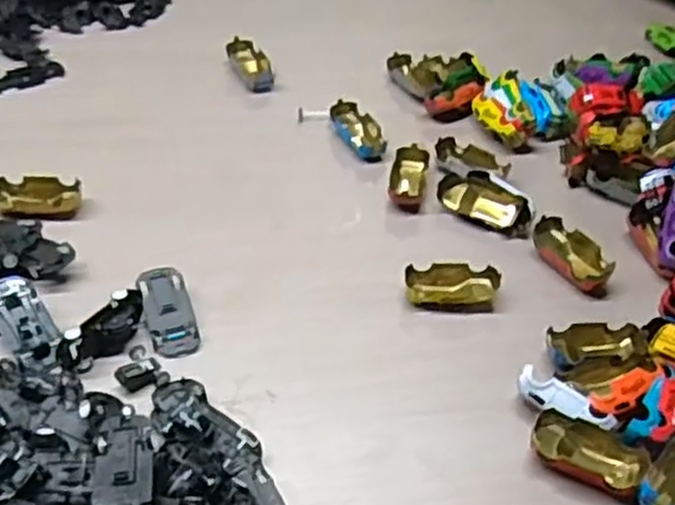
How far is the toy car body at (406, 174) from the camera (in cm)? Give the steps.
Endpoints: (413, 143), (404, 212)
Real size ≈ 5.4 cm
Apparent size = √((413 - 404)² + (212 - 143)²) = 70 px
Focal length ≈ 790 px
Distance = focal length · real size / apparent size = 790 · 5.4 / 70 = 60.9 cm
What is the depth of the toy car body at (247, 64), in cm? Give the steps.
Endpoints: (232, 40), (271, 90)
Real size ≈ 5.7 cm
Apparent size = √((271 - 232)² + (90 - 40)²) = 63 px
Distance = focal length · real size / apparent size = 790 · 5.7 / 63 = 71.5 cm
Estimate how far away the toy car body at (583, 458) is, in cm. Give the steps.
Endpoints: (532, 428), (643, 477)
Real size ≈ 7.0 cm
Apparent size = √((643 - 532)² + (477 - 428)²) = 121 px
Distance = focal length · real size / apparent size = 790 · 7.0 / 121 = 45.7 cm
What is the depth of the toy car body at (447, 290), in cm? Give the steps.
Endpoints: (404, 283), (500, 286)
Real size ≈ 6.5 cm
Apparent size = √((500 - 404)² + (286 - 283)²) = 96 px
Distance = focal length · real size / apparent size = 790 · 6.5 / 96 = 53.5 cm
